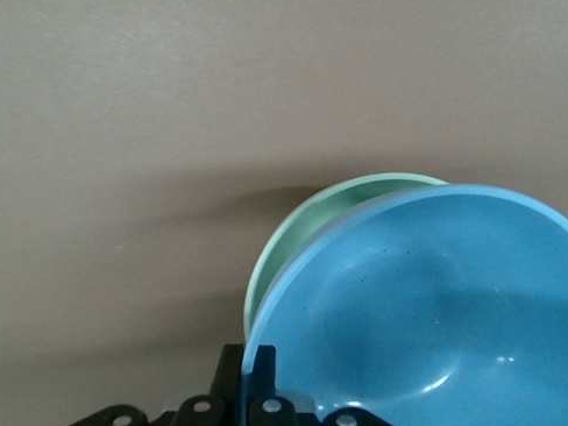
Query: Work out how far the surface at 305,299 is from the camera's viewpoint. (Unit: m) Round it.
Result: 0.19 metres
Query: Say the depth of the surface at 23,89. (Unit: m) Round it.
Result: 0.22 metres
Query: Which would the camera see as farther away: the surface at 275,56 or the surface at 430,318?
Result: the surface at 275,56
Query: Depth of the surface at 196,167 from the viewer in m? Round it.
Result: 0.24 metres
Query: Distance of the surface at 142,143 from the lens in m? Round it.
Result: 0.24 metres
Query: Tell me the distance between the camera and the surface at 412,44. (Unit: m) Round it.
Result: 0.24 metres
